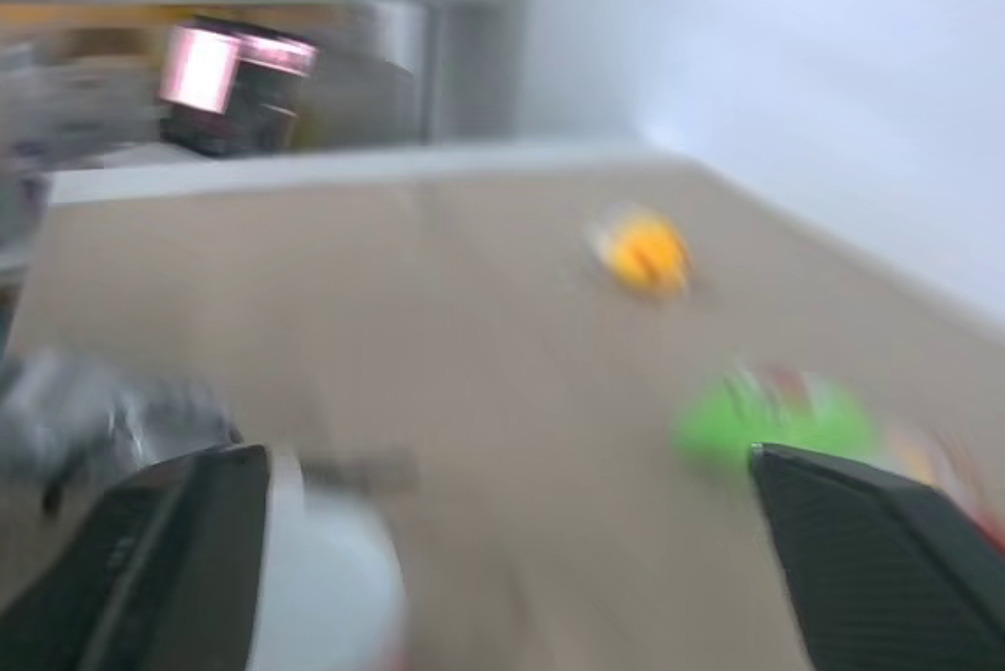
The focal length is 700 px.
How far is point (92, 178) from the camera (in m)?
0.811
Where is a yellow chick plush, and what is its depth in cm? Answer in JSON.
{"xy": [643, 249], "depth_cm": 58.3}
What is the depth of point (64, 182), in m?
0.801
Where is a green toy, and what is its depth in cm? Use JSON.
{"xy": [787, 407], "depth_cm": 39.3}
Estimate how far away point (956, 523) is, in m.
0.071
